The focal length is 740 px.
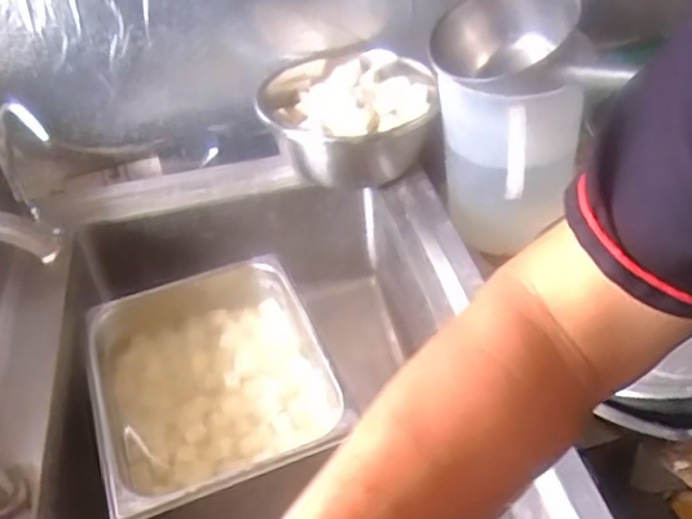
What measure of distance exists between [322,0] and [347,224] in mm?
338

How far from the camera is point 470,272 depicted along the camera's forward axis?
861mm

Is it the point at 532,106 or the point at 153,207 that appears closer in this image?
the point at 532,106

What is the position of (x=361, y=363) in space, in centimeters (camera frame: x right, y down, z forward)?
(2.2, 14.4, 104.4)

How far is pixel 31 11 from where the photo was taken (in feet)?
3.157

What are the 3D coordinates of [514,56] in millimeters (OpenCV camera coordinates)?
(225, -272, 970)

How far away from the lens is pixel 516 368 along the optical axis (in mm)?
362

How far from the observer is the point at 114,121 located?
1098mm

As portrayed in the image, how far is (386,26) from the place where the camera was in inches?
46.20

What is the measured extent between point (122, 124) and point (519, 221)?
60.1cm

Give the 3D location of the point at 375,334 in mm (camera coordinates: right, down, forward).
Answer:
(43, 106, 1058)

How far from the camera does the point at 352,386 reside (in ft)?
3.386

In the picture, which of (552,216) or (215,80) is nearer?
(552,216)

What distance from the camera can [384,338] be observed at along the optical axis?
105.4cm

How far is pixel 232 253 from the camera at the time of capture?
1.055 metres

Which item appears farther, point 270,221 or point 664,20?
point 664,20

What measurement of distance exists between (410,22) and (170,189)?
0.482m

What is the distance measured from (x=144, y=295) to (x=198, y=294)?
0.238 feet

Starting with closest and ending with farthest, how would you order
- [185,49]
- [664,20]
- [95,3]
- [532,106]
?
1. [532,106]
2. [95,3]
3. [185,49]
4. [664,20]

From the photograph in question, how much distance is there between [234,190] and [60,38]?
1.024ft

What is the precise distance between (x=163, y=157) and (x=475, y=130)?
0.482m

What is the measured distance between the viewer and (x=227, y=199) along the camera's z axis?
1041 millimetres

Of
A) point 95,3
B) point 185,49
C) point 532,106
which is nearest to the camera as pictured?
point 532,106
